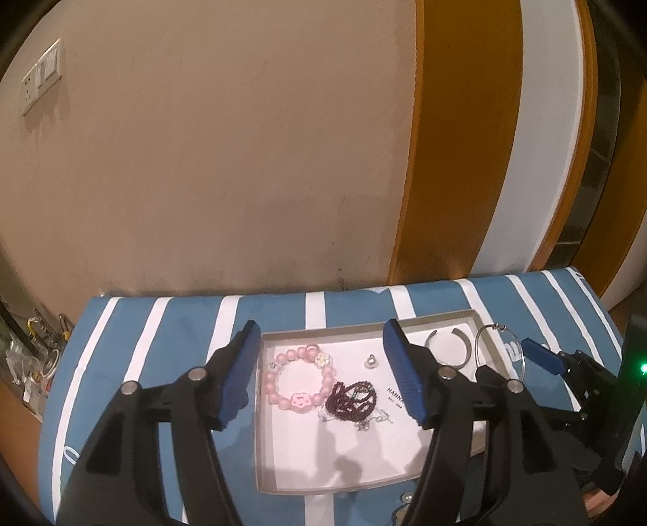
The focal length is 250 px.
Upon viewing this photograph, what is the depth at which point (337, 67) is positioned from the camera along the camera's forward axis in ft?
0.69

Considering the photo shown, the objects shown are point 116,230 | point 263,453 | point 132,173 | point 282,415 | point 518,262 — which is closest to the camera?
point 263,453

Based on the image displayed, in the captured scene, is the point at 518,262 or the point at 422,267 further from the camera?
the point at 518,262

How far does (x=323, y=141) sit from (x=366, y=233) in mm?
150

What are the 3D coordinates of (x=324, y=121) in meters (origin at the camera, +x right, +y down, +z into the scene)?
(0.002, -0.165, 0.253)

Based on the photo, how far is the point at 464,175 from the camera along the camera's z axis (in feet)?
0.92

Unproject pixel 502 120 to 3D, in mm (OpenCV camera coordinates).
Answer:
(241, -192, 224)

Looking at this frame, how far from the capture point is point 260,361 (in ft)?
0.87

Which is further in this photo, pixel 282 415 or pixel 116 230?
pixel 116 230

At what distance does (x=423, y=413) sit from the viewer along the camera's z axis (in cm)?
6.5

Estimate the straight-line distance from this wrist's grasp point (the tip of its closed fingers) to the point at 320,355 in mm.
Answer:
169

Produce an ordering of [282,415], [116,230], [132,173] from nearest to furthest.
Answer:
[282,415]
[132,173]
[116,230]

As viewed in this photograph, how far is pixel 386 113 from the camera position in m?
0.25

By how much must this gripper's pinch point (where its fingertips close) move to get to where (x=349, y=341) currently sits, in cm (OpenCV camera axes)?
(3.4, 6.4, 17.7)

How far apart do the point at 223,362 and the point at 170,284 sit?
407mm

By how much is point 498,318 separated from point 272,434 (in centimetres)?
36.6

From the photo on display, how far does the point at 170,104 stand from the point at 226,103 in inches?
2.98

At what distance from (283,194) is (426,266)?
0.835ft

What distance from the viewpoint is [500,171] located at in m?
0.28

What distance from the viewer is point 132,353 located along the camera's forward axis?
10.91 inches

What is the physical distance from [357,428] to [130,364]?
1.065 ft

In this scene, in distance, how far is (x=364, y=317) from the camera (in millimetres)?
341

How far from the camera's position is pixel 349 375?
273 millimetres

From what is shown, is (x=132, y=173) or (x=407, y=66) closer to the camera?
(x=407, y=66)

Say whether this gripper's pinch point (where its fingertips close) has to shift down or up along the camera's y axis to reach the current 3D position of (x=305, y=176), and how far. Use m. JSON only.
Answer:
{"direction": "up", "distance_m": 0.145}

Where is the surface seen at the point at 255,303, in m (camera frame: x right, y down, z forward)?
(-0.100, 0.059, 0.361)

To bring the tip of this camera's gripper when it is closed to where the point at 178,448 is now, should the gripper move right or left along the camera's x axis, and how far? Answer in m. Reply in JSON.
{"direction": "left", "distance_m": 0.038}
